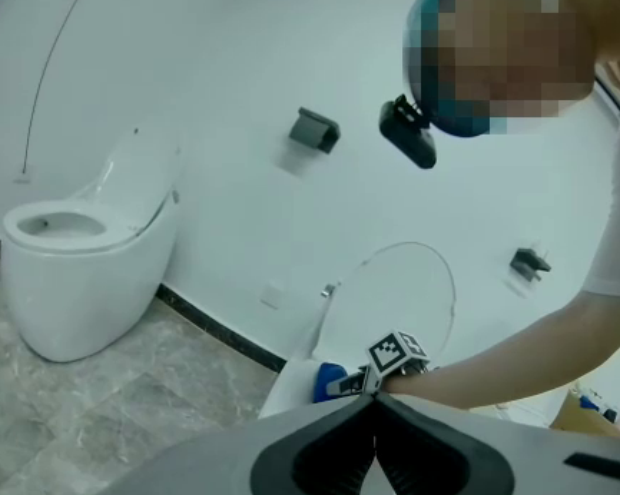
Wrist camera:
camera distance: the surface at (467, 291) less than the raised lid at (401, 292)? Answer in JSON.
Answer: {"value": false}
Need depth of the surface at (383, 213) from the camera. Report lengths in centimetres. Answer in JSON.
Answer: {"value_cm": 85.6}
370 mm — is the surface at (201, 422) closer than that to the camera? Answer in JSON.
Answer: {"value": false}
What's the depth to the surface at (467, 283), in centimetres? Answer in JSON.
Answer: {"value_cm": 77.2}
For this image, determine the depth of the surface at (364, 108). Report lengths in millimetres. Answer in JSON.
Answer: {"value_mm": 875}
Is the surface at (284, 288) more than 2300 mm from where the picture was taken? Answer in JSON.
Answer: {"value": false}
